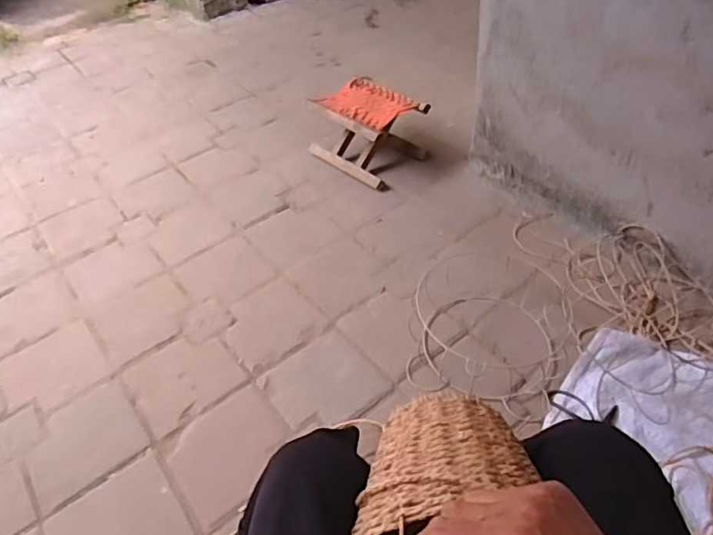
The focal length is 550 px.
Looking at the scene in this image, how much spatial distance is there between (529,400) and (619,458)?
1.957 ft

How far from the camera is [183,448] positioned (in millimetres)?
1029

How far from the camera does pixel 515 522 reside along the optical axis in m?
0.311

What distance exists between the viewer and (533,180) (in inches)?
56.35

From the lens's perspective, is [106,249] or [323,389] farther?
[106,249]

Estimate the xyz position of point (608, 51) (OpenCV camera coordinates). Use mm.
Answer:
(507, -434, 1076)

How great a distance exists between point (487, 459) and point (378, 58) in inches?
77.51

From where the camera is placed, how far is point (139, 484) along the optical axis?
3.234 feet

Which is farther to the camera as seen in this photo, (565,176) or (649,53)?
(565,176)

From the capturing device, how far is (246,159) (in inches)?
66.06

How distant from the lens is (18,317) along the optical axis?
1.287m

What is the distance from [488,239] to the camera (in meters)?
1.369

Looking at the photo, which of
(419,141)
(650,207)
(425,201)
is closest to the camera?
(650,207)

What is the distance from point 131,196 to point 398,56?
1165 millimetres

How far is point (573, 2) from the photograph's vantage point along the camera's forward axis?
3.514ft

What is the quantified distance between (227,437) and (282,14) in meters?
2.104

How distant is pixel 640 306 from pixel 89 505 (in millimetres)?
1138

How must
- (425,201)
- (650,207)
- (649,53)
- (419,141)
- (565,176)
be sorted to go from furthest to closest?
(419,141)
(425,201)
(565,176)
(650,207)
(649,53)

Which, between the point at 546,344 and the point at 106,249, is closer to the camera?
the point at 546,344

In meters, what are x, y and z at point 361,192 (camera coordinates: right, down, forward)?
(0.015, -0.211, 1.530)

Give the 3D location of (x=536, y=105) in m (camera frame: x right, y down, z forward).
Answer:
(0.429, -0.387, 1.292)

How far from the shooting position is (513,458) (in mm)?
444

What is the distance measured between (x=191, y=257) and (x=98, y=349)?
12.23 inches
